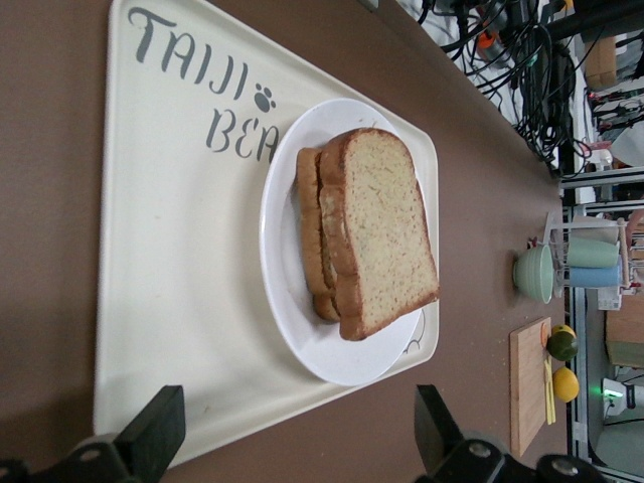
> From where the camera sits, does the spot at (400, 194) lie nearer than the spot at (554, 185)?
yes
